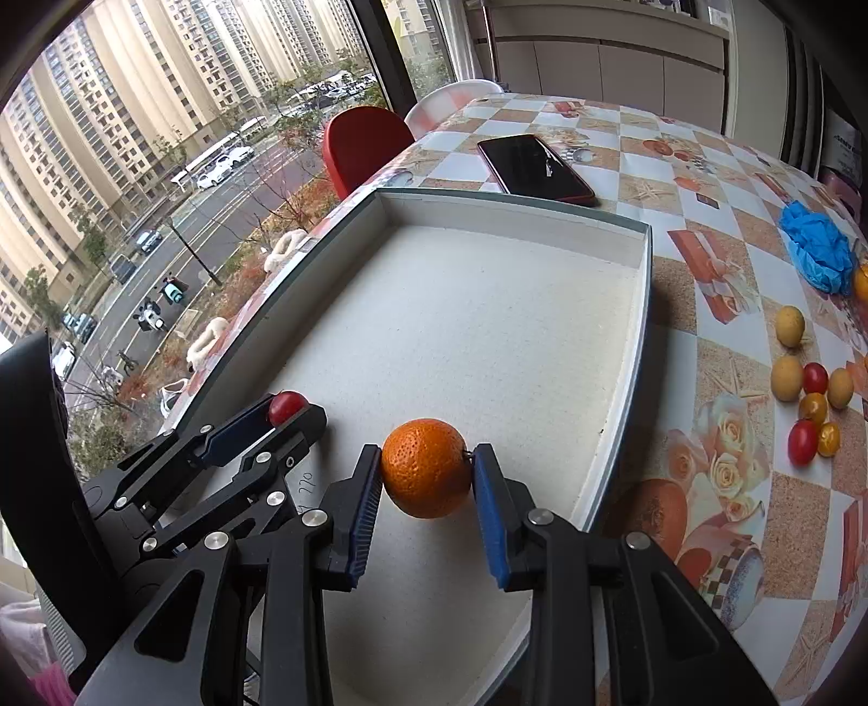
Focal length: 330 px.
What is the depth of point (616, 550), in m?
0.07
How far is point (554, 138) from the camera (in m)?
0.31
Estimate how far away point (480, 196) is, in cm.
20.5
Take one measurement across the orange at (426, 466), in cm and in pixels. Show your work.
Physical span ≈ 3.6 cm
Endpoints: (426, 418), (426, 519)
Span in the image = 519 − 418 = 101 px
